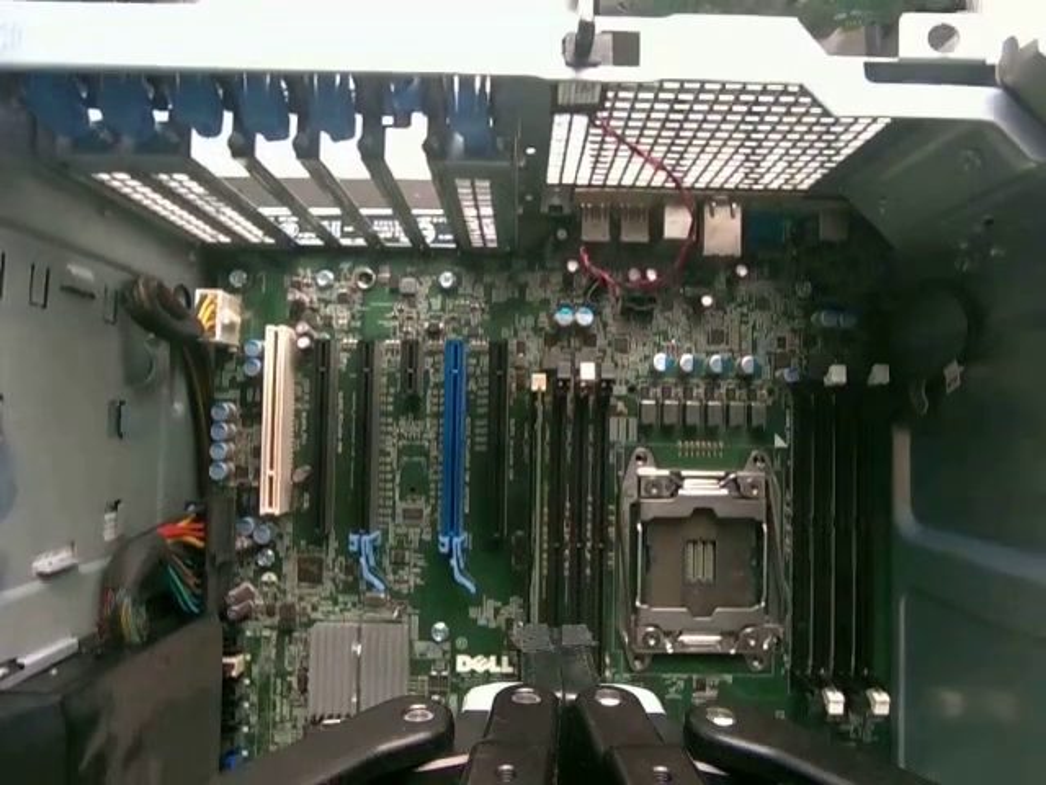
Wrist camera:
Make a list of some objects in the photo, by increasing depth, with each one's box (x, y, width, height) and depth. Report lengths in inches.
multicolored cable bundle: [157, 514, 49, 101], 10.6 in
multicolored cable bundle: [196, 294, 21, 40], 11.0 in
black memory slot: [526, 391, 20, 232], 11.5 in
white expansion slot: [260, 325, 36, 190], 11.6 in
grey heatsink: [307, 621, 102, 99], 11.6 in
blue expansion slot: [438, 339, 38, 255], 11.6 in
black memory slot: [311, 339, 29, 199], 11.8 in
black memory slot: [351, 340, 28, 192], 11.8 in
black memory slot: [487, 340, 23, 203], 11.9 in
black memory slot: [565, 384, 28, 241], 11.9 in
black memory slot: [811, 391, 24, 288], 12.0 in
black memory slot: [543, 378, 27, 248], 12.0 in
black memory slot: [834, 388, 26, 297], 12.0 in
black memory slot: [583, 381, 30, 291], 12.0 in
black memory slot: [855, 388, 37, 297], 12.0 in
black memory slot: [791, 388, 23, 294], 12.0 in
green motherboard: [217, 218, 657, 538], 12.1 in

